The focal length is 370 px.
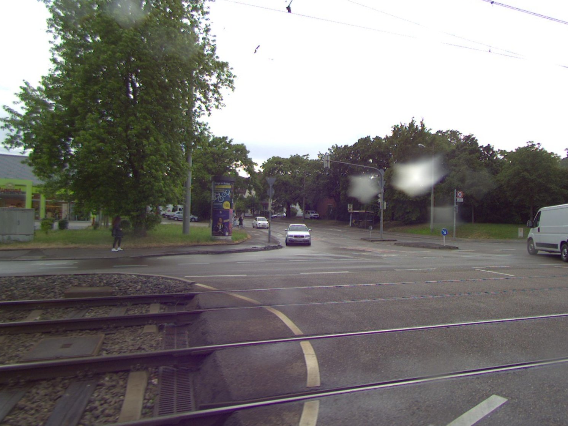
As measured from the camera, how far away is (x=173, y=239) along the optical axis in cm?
2035

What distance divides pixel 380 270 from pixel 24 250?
14092 mm

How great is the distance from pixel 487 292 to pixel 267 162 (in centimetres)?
7344

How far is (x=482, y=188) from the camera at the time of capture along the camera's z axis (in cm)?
3935

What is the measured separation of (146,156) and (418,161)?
3875 cm

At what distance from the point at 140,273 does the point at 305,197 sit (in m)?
70.5

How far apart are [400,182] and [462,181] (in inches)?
334

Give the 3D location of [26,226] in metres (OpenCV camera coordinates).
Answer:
(-12.32, 0.63, 18.31)

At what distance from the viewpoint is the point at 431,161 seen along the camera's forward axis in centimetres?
4170

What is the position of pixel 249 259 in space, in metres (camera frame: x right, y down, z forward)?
(-1.21, 1.58, 13.37)

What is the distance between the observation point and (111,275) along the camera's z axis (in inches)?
322

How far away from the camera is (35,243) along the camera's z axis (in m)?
16.4

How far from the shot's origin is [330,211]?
7093 centimetres

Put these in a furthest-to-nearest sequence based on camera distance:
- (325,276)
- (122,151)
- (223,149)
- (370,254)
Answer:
(223,149) > (122,151) > (370,254) > (325,276)

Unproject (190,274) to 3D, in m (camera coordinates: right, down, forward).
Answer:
(-2.22, 1.42, 9.02)

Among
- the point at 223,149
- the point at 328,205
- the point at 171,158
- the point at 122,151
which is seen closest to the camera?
the point at 122,151

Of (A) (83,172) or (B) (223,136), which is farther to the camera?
(B) (223,136)

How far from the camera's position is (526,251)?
17699mm

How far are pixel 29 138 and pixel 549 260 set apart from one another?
21884 millimetres

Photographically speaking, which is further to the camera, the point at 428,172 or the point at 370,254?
the point at 428,172

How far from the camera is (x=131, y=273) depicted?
334 inches

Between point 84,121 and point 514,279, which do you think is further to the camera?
point 84,121

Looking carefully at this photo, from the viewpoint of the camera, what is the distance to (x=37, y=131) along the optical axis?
1734 centimetres
